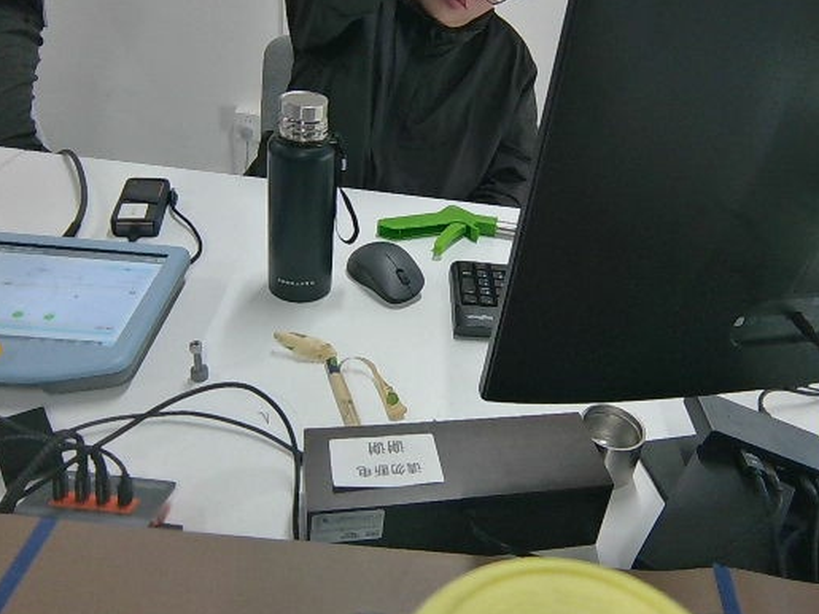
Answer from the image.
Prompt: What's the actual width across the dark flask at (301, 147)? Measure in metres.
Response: 0.066 m.

